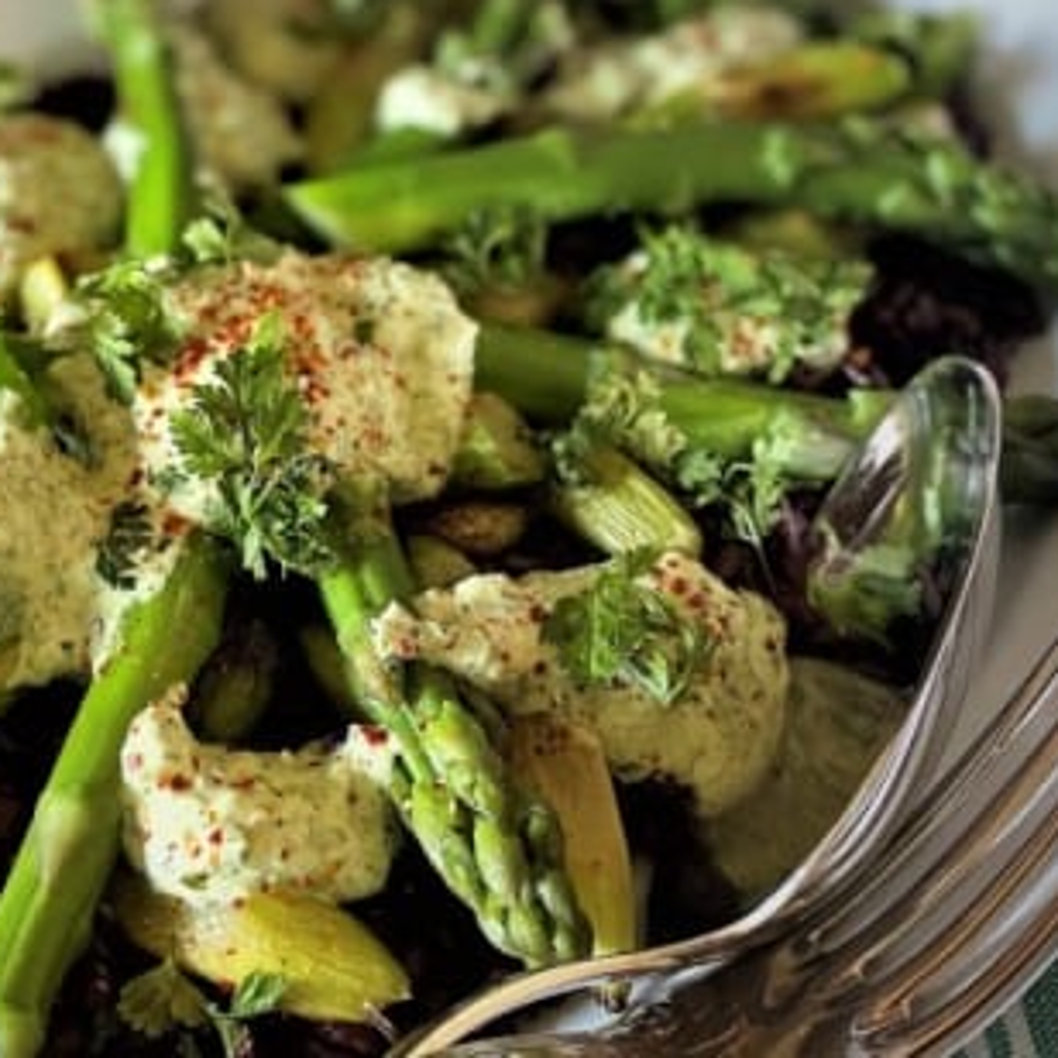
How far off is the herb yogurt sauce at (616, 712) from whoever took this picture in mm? 393 mm
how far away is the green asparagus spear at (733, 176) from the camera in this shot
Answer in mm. 454 mm
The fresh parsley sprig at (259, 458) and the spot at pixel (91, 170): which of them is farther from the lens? The spot at pixel (91, 170)
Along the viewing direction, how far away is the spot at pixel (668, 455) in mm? 421 mm
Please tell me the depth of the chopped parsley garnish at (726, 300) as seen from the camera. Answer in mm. 436 mm
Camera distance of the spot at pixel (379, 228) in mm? 446 mm
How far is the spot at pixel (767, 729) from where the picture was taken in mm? 400 mm
